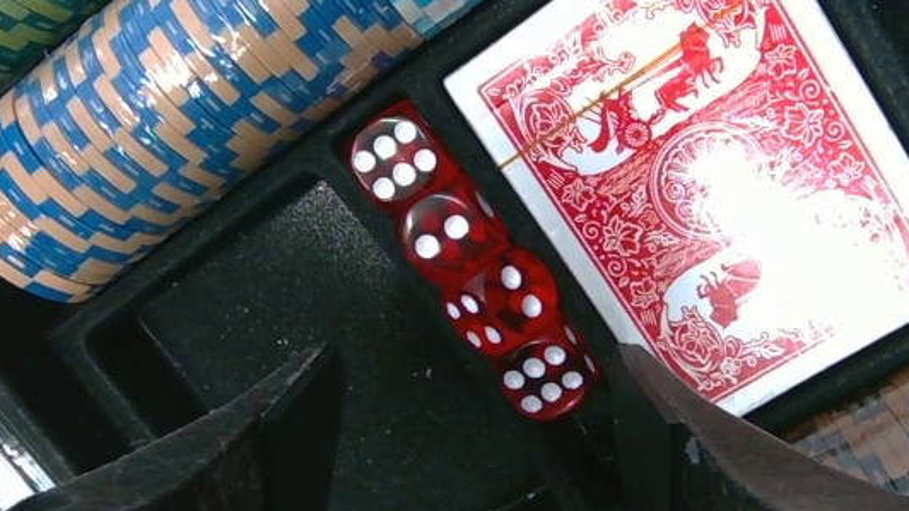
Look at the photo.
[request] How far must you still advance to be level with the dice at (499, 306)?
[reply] roughly 0.3 in
